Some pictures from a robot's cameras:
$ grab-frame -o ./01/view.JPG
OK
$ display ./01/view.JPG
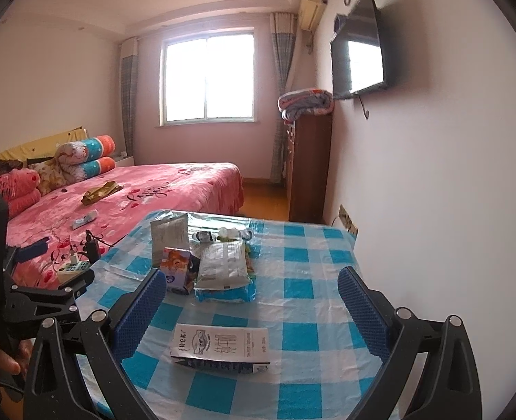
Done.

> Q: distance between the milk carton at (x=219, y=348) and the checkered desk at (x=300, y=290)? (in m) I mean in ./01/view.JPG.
0.20 meters.
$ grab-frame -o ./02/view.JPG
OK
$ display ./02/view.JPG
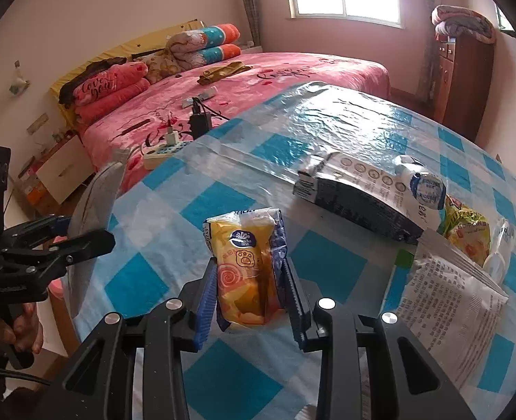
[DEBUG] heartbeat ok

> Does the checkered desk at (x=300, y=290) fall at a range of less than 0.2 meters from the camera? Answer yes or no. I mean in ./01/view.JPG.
No.
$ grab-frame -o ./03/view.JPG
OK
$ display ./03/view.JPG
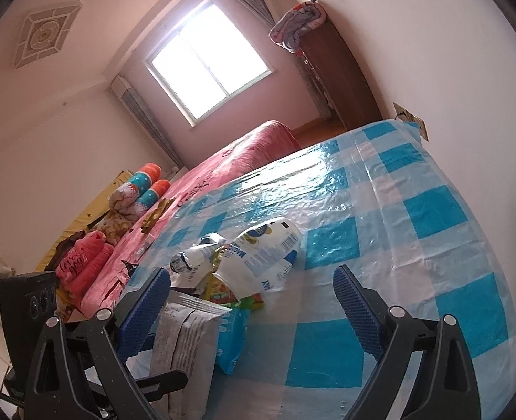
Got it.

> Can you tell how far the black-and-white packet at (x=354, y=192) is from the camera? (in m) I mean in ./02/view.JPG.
0.15 meters.
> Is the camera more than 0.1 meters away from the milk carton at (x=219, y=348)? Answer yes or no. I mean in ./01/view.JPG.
Yes.
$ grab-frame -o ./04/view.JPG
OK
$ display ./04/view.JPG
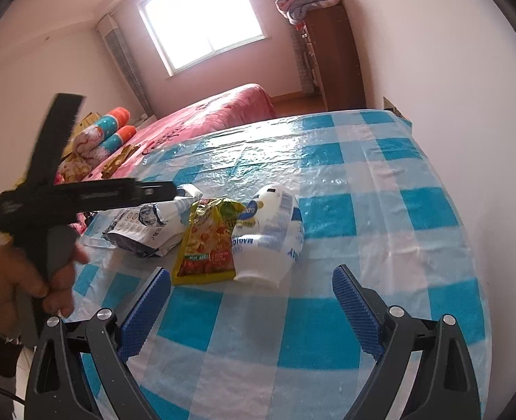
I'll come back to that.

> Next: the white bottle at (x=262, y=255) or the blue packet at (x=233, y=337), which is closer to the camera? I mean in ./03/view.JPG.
The blue packet.
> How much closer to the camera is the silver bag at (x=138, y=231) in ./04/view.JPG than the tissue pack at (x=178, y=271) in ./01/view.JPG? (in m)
0.12 meters.
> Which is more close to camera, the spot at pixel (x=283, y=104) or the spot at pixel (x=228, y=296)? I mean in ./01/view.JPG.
The spot at pixel (x=228, y=296).
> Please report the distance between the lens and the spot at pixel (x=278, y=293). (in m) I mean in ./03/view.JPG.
0.19 meters.
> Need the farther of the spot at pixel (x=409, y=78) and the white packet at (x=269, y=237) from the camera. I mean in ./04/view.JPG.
The spot at pixel (x=409, y=78).
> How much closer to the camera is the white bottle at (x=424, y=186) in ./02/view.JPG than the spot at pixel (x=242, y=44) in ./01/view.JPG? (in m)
2.16 meters.
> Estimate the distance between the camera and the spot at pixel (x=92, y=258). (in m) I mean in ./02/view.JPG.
0.12 meters.
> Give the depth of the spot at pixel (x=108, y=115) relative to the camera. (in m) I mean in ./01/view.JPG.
2.40 meters.
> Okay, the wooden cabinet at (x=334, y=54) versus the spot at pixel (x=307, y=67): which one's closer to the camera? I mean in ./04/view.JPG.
The wooden cabinet at (x=334, y=54).
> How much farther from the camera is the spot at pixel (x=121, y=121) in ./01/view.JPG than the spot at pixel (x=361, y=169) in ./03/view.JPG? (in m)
2.34 meters.
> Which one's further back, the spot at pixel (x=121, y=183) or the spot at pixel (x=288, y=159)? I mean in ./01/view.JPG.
The spot at pixel (x=288, y=159).
